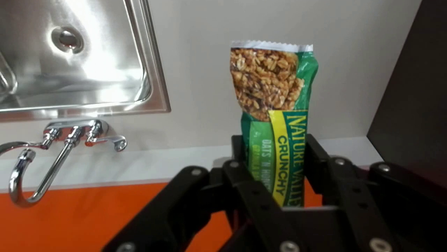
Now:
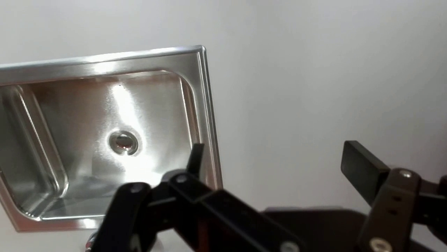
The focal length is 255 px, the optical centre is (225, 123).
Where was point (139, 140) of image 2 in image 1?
[84, 39]
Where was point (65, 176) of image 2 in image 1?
[12, 74]
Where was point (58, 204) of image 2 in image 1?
[10, 99]
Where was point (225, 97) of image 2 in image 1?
out of view
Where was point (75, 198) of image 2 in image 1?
[26, 94]
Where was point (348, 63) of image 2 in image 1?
out of view
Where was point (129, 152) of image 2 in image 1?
[74, 51]
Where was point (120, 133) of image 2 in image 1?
[62, 30]
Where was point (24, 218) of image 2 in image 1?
out of view
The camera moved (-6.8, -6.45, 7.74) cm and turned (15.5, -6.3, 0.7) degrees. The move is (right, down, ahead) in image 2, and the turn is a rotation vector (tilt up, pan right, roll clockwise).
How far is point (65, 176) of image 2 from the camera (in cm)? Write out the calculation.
Match in image 1: (12, 74)
Lens distortion: small
Corrected for the turn = (12, 74) rotated by (-15.5, 6.3, -0.7) degrees = (58, 147)
Shift in y = 147 − 176 = -29 px
Pixels from centre = 147 − 123 = 24 px
Depth = (focal length × move down − pixels from centre × move ahead) / shift = (255 × (-6.45) − 24 × 7.74) / (-29) = (-1644.75 − 185.76) / (-29) = -1830.51 / (-29) = 63.1 cm
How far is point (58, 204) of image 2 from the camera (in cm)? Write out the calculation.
Match in image 1: (10, 99)
Lens distortion: small
Corrected for the turn = (10, 99) rotated by (-15.5, 6.3, -0.7) degrees = (52, 170)
Shift in y = 170 − 204 = -34 px
Pixels from centre = 170 − 123 = 47 px
Depth = (focal length × move down − pixels from centre × move ahead) / shift = (255 × (-6.45) − 47 × 7.74) / (-34) = (-1644.75 − 363.78) / (-34) = -2008.53 / (-34) = 59.1 cm
